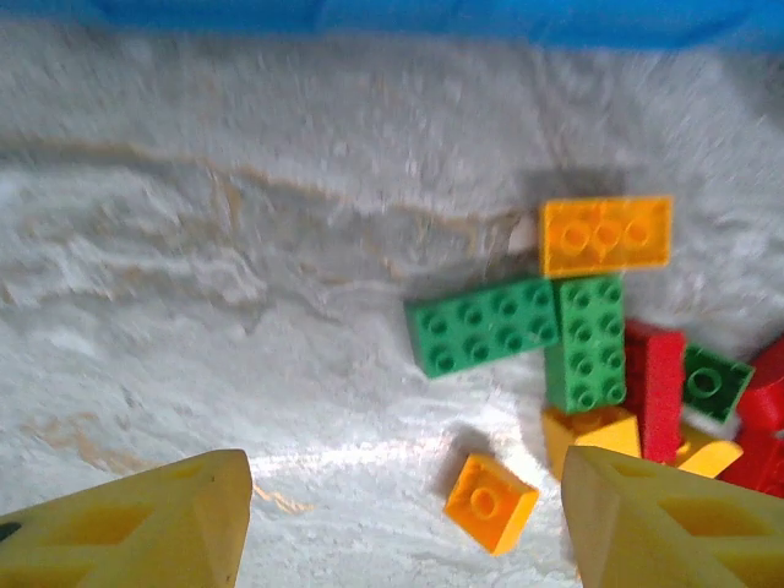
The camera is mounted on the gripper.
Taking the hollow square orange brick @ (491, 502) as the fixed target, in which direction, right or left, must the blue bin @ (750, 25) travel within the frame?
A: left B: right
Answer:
A
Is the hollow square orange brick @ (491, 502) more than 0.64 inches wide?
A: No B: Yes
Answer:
B
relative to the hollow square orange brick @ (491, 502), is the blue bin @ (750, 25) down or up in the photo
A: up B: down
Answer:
A
